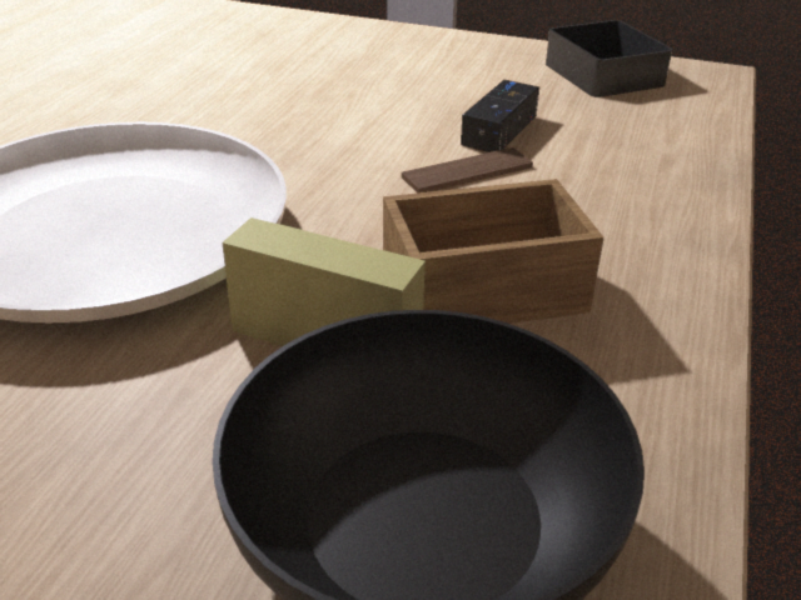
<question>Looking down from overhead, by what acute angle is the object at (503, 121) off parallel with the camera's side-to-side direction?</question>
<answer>62°</answer>
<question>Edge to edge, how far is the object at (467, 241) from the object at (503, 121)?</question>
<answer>117 mm</answer>
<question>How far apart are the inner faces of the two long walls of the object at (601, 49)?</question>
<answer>64 mm</answer>
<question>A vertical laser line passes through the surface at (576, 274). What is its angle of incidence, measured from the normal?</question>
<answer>90°</answer>
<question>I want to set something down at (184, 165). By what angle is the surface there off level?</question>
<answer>21°</answer>
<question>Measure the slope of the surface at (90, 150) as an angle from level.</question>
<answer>35°</answer>
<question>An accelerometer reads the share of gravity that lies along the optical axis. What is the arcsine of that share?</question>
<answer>36°</answer>
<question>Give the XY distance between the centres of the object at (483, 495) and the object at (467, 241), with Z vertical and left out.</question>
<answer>158 mm</answer>
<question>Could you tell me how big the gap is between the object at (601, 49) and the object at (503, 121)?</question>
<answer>61 mm</answer>
